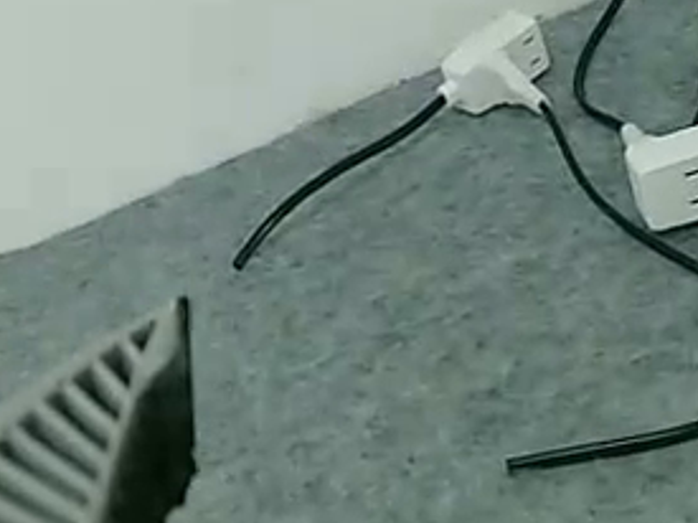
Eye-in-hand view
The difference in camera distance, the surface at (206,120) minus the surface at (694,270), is 15.7 cm.
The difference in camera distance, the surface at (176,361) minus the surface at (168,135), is -44.7 cm.
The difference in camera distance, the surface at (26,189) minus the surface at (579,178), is 9.0 cm.
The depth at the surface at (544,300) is 42.2 cm.
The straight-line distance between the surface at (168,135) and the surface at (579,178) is 20.9 cm.
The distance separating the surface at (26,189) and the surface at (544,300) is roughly 26.6 cm.
